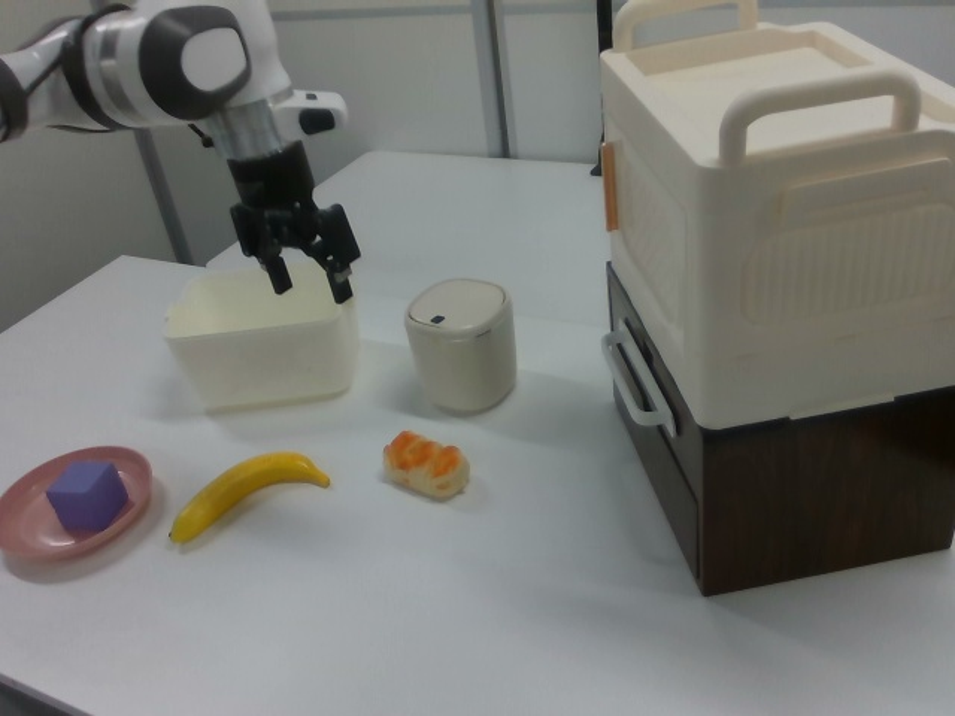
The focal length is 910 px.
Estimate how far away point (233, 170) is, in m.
0.87
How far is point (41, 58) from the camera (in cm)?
75.5
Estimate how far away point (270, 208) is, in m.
0.88
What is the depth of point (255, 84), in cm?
81.8
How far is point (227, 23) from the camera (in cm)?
75.9
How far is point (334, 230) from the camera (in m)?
0.88
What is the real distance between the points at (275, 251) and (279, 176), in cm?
12.7
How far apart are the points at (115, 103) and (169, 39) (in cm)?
7.6
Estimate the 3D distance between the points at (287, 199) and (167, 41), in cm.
19.5
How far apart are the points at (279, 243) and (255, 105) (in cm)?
15.7
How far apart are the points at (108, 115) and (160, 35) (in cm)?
9.5
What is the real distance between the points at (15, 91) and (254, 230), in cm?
28.1
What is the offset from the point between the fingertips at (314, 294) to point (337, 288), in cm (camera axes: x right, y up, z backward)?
3.2, 0.3, 4.1
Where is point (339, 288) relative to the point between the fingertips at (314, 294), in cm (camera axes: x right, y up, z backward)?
3.3, 0.3, 4.2
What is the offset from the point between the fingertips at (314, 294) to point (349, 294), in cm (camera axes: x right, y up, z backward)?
4.3, -0.2, 3.4
